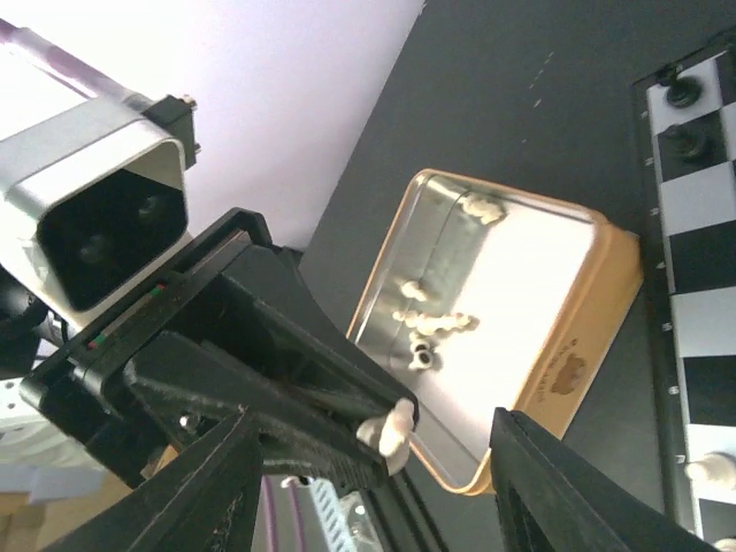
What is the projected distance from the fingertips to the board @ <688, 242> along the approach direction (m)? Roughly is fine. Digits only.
0.15
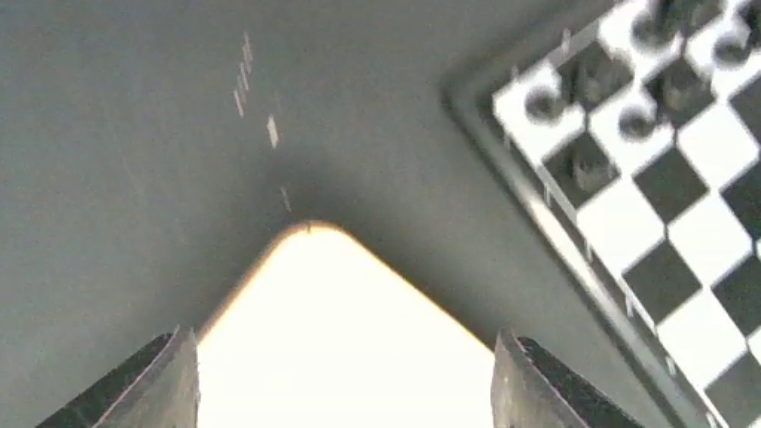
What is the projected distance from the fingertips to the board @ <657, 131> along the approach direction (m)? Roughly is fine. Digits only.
0.18
